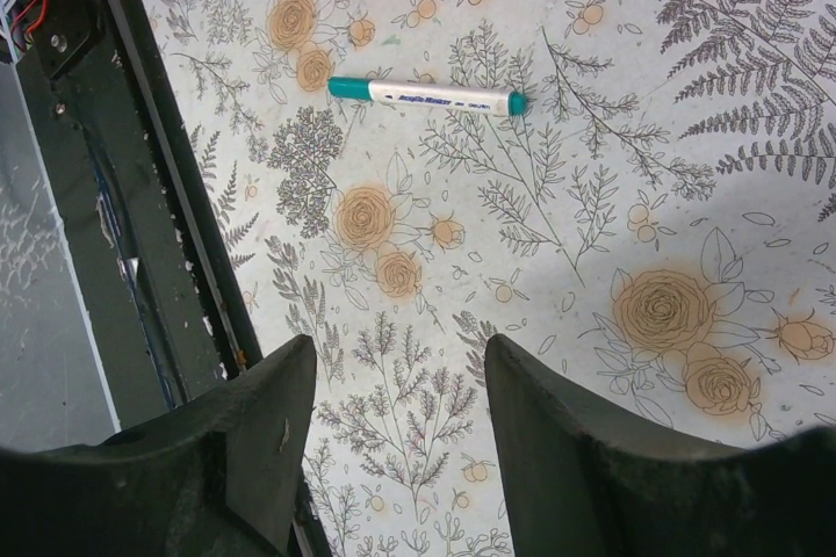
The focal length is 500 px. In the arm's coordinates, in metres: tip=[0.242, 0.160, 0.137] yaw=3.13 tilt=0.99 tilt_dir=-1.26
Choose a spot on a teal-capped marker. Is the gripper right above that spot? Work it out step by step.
Teal-capped marker: pixel (497, 103)
Going straight down, the gripper lands at: (508, 326)
Gap right in the picture ≈ -0.001 m
Gap up in the picture ≈ 0.118 m
Picture right, in the arm's axes = (cos(yaw), sin(yaw)) = (cos(3.13), sin(3.13)) = (-1.000, 0.012)
Picture up, in the arm's axes = (-sin(yaw), cos(yaw)) = (-0.012, -1.000)
Move = gap right × picture right + gap up × picture up = -0.001 × (-1.000, 0.012) + 0.118 × (-0.012, -1.000) = (0.000, -0.118) m
New position = tip + move = (0.242, 0.160) + (0.000, -0.118) = (0.242, 0.042) m
Length of the move = √(0.000² + (-0.118)²) = 0.118 m
Lined up (within 0.02 m)? 0.118 ≥ 0.02, so no
